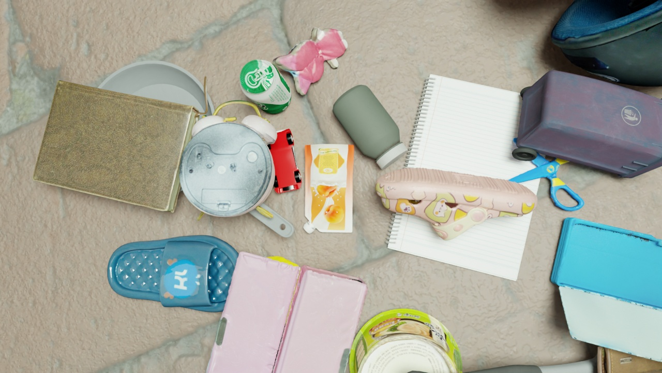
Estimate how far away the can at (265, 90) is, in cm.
63.6
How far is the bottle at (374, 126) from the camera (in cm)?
63.6
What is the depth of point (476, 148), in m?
0.634
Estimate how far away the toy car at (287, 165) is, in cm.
66.5
